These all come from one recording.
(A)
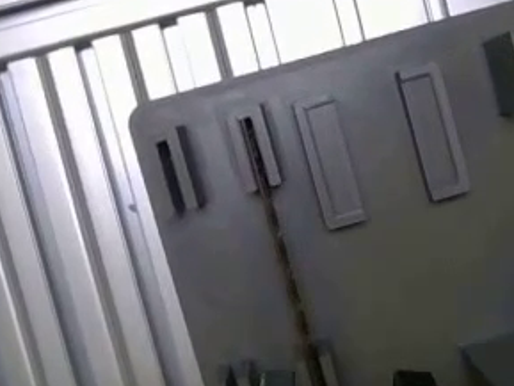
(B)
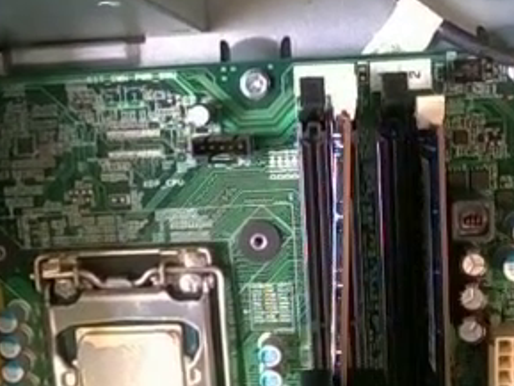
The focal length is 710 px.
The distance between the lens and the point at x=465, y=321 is 185 mm.
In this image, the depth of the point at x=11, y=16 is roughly 143 mm.
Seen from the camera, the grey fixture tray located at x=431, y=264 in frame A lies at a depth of 309 mm.
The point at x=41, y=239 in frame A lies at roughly 325 mm from the camera.
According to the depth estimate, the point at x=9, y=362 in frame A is 329 mm from the camera.
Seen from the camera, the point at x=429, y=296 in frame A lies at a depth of 311 mm.
